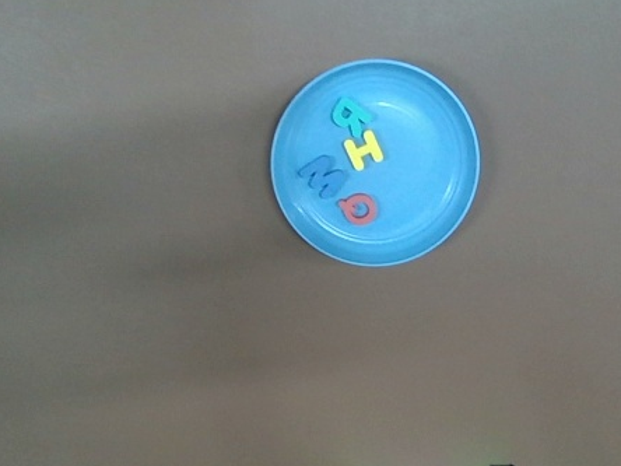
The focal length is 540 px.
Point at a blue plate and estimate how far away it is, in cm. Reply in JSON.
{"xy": [374, 154], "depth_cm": 52.0}
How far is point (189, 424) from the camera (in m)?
0.661
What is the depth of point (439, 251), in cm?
57.1
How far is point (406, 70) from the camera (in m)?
0.480
